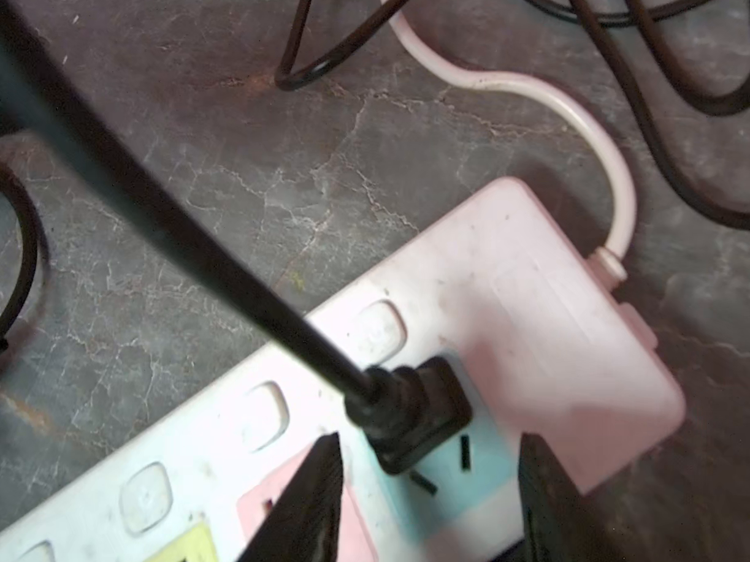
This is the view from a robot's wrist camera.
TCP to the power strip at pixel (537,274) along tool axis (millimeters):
36
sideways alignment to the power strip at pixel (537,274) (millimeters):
29 to the right
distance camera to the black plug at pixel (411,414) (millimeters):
87
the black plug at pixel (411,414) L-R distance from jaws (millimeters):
5 to the left
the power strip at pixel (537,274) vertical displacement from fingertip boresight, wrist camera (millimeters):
25 up
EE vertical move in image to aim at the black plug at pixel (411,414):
up
